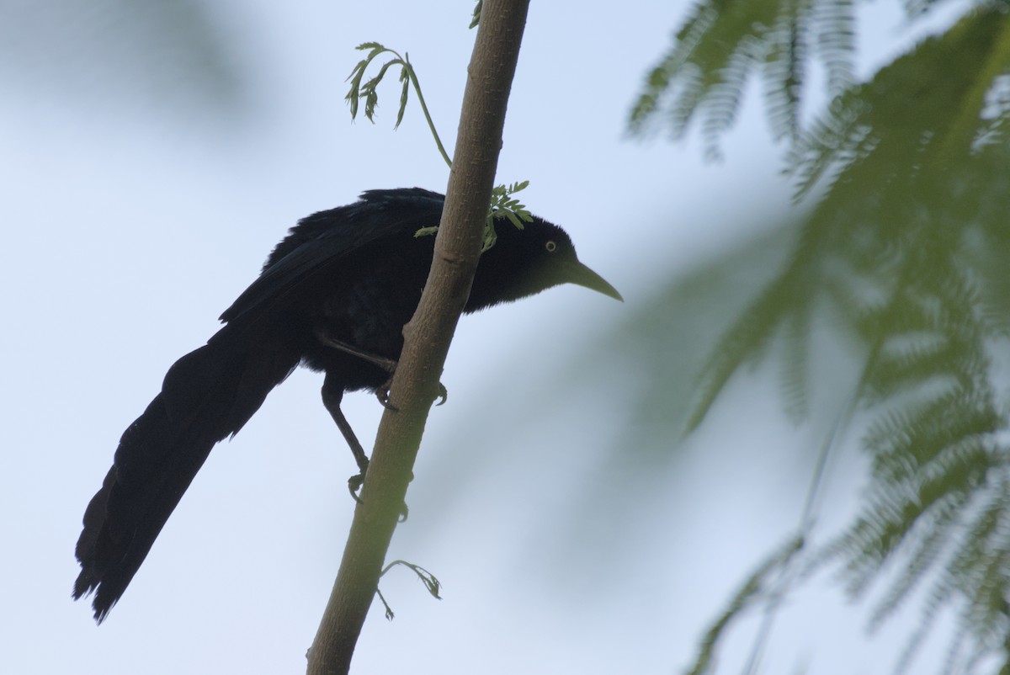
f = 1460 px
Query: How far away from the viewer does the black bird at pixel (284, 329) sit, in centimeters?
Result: about 97.1 cm
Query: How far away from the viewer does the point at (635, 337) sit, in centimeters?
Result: about 44.3 cm
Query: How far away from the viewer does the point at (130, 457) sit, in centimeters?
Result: about 89.0 cm
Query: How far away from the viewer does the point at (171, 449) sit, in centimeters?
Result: about 90.8 cm
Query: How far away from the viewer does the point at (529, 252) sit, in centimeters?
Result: about 107.0 cm
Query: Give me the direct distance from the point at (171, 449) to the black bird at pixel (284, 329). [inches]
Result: about 4.5 in
